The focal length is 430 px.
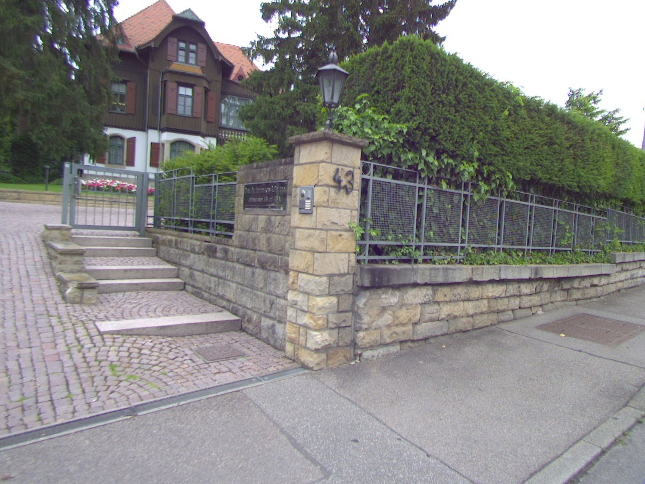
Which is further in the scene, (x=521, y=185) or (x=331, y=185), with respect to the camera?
(x=521, y=185)

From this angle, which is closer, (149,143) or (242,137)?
(242,137)

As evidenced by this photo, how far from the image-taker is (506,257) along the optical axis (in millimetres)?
5870

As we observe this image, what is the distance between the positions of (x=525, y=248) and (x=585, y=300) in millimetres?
2142

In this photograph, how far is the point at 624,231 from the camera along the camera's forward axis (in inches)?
381

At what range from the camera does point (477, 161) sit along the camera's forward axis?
5.23m

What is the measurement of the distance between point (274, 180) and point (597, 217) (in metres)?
6.68

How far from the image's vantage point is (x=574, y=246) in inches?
289

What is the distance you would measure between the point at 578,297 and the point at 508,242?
2.43 meters

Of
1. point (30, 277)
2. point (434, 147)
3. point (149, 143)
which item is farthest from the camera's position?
point (149, 143)

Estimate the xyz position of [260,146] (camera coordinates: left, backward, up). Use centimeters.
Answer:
(84, -588, 126)

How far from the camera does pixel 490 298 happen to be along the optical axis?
18.3 feet

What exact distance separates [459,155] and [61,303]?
488 centimetres

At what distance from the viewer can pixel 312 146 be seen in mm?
4070

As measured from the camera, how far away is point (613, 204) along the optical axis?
881 cm

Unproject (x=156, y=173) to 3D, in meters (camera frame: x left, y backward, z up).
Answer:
(3.21, -8.43, 1.28)

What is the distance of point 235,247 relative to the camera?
546 centimetres

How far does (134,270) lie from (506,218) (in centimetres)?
558

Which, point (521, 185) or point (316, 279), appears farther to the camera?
point (521, 185)

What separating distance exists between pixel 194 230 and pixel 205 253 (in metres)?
0.95

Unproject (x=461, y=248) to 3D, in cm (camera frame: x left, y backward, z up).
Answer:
(-175, -529, -8)

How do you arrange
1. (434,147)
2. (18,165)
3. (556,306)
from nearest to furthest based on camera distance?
(434,147) < (556,306) < (18,165)

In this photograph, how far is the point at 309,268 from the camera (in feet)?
13.3
